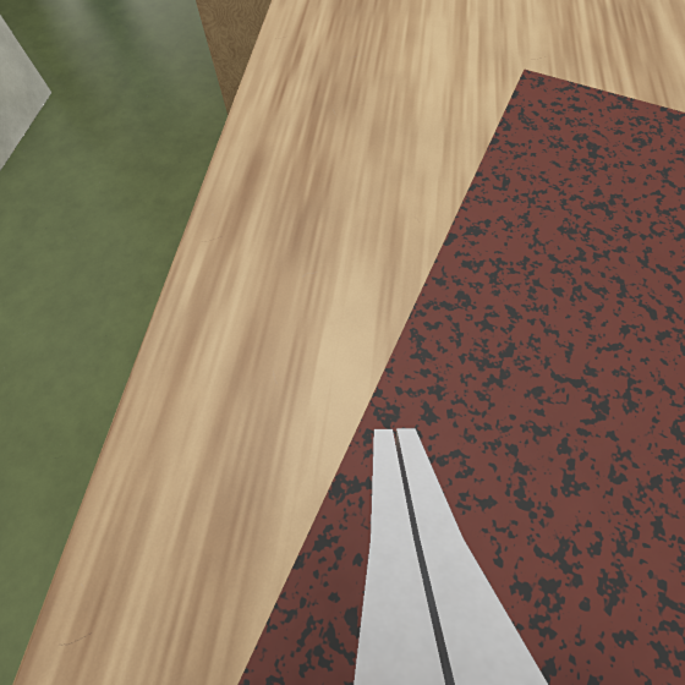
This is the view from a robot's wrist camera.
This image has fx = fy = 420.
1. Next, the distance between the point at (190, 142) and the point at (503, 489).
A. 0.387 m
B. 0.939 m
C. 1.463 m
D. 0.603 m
C
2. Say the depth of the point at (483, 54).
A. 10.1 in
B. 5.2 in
A
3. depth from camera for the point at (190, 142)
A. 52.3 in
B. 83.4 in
A
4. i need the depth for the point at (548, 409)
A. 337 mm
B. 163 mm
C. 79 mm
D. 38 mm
B
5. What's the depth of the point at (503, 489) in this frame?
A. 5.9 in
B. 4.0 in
A
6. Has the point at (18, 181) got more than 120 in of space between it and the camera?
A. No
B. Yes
A
